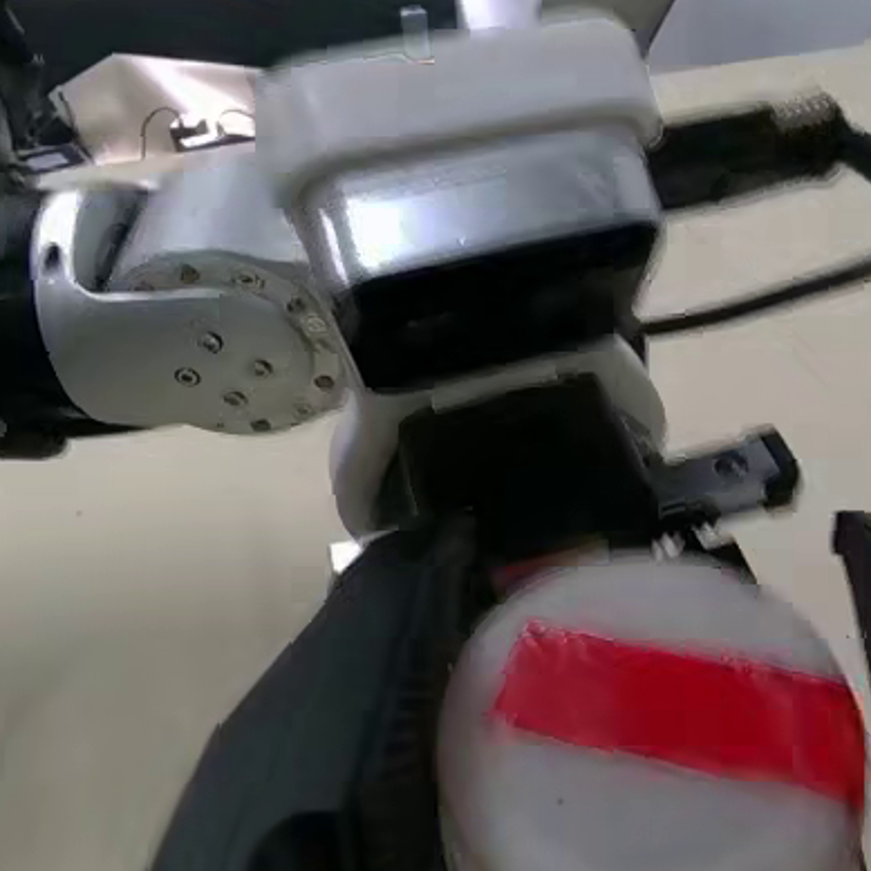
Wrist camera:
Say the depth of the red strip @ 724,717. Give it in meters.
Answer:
0.08 meters or so.
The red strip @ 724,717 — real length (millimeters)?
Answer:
Maybe 33 millimeters.
